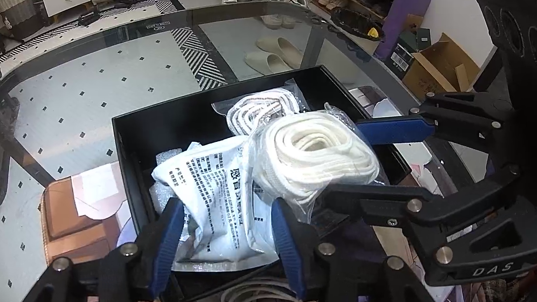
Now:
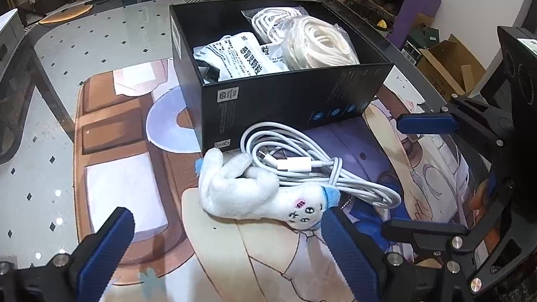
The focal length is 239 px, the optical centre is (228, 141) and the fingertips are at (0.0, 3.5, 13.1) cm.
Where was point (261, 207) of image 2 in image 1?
out of view
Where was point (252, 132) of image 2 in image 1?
[233, 291]
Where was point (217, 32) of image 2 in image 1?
[183, 133]
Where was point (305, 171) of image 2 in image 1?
out of view
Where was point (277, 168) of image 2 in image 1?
out of view
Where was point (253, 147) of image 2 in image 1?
out of view
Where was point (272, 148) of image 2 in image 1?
[256, 300]
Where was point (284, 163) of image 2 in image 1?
out of view
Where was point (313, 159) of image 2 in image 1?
out of view
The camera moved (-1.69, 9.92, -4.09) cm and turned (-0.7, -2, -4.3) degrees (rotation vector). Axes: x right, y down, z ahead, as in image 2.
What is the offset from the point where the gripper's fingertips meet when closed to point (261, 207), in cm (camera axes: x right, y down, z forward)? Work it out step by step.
Match in image 1: out of view, so can't triangulate
Depth by eye ≈ 14.3 cm
Right of the camera ≈ 2.1 cm
Down from the camera ≈ 4.1 cm
From the fingertips = (right, down, depth) - fingertips = (2.1, 4.1, 14.3) - (0.0, 3.5, 13.1) = (2.1, 0.6, 1.2) cm
Between the fingers? maybe
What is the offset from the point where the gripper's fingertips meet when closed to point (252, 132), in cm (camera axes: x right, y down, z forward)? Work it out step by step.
Match in image 1: (233, 291)
Lens distortion: too large to triangulate
Depth by eye ≈ 17.6 cm
Right of the camera = (x - centre x) × depth / focal length = (252 - 228) × 17.6 / 239 = 1.8 cm
Down from the camera = (y - centre y) × depth / focal length = (132 - 141) × 17.6 / 239 = -0.7 cm
From the fingertips = (right, down, depth) - fingertips = (1.8, -0.7, 17.6) - (0.0, 3.5, 13.1) = (1.8, -4.2, 4.5) cm
Between the fingers? no
